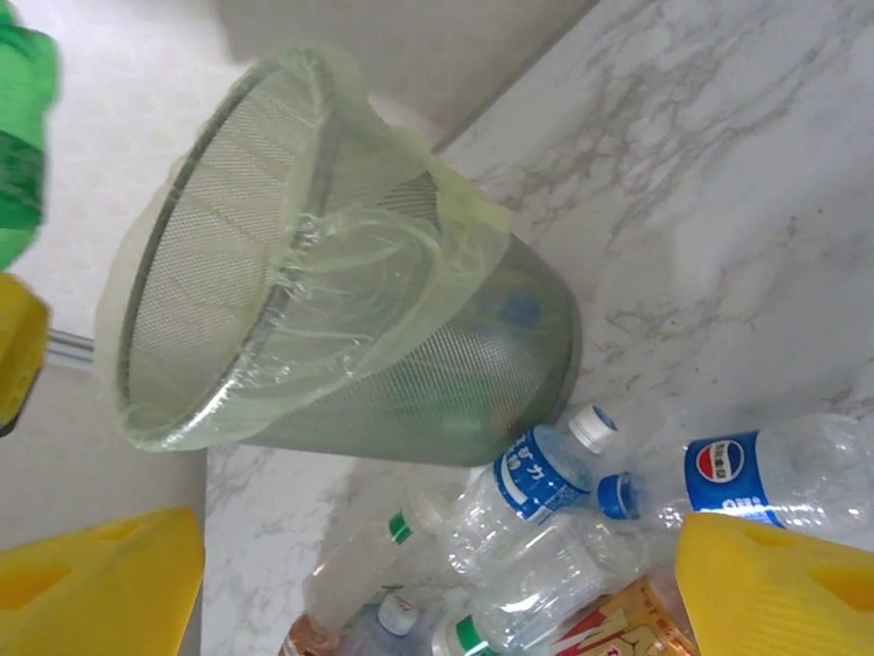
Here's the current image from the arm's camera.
Operator: Find the green bottle in the image. Is the blue label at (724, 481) to the right or left of it?
[A] left
[B] right
Robot: B
Operator: If the robot picked up the green bottle, which way would it have to carry it in the image to reach the blue label, down or up?
[A] up
[B] down
Robot: B
